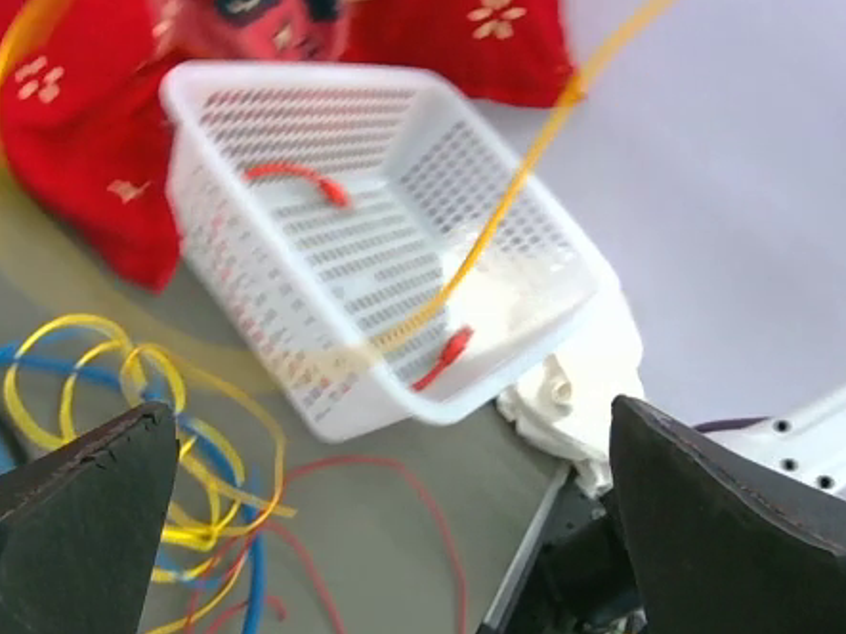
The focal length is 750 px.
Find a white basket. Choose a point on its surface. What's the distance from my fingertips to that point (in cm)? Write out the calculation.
Where the fingertips would meet: at (388, 418), depth: about 14.9 cm
White basket: at (312, 277), depth: about 39.5 cm
Forward = object depth - fingertip depth = 39.5 - 14.9 = 24.6 cm
Right of the fingertips: about -3.9 cm
Down from the fingertips: about -4.3 cm
Distance = sqrt(forward^2 + right^2 + down^2) = sqrt(24.6^2 + (-3.9)^2 + (-4.3)^2) = 25.3 cm
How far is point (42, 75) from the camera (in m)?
0.427
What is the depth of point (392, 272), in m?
0.629
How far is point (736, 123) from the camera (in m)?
0.658
